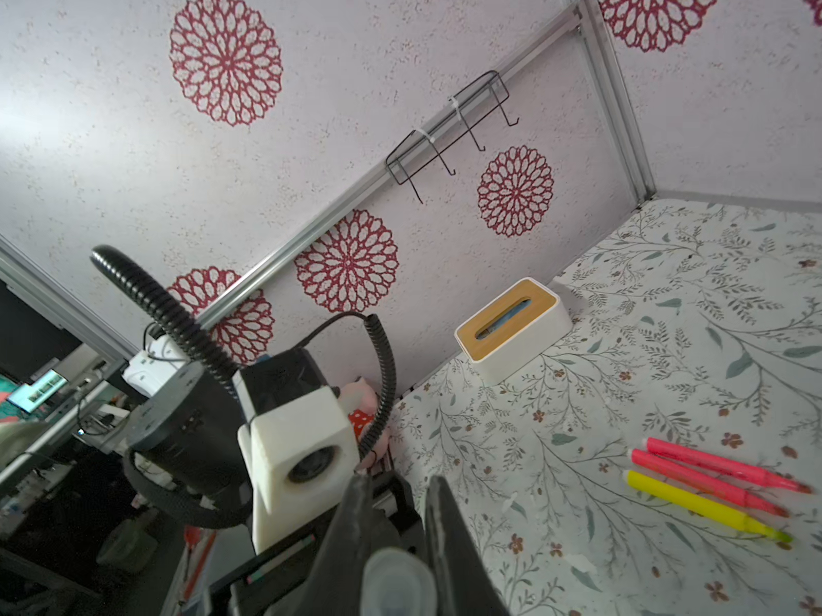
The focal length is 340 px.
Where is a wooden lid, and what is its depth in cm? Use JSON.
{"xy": [512, 326], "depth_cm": 58.9}
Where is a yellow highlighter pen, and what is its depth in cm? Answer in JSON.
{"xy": [706, 507], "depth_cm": 31.9}
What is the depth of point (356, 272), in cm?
70.5
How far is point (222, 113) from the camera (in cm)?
57.0
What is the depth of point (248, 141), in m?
0.591
